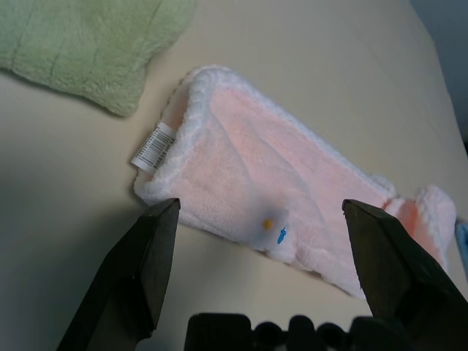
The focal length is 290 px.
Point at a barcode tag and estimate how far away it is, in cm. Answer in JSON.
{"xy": [150, 156], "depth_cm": 14.2}
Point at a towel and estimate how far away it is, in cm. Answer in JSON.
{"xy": [88, 49], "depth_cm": 12.3}
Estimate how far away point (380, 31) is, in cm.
53.5
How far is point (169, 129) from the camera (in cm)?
14.7
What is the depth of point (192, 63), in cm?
19.7
